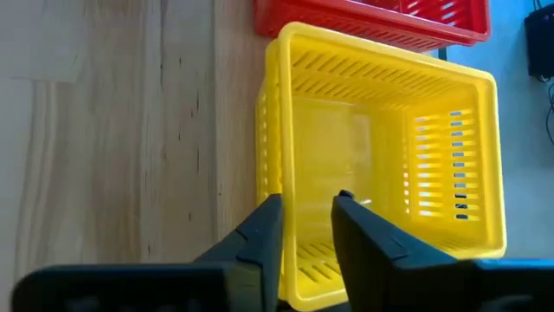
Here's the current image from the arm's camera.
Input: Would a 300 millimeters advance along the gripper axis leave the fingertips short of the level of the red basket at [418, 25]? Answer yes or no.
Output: no
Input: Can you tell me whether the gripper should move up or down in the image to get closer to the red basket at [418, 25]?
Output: up
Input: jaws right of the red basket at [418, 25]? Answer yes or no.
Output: no
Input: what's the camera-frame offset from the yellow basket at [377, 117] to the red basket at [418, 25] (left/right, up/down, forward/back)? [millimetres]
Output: right by 18 millimeters / up by 63 millimeters / back by 39 millimeters
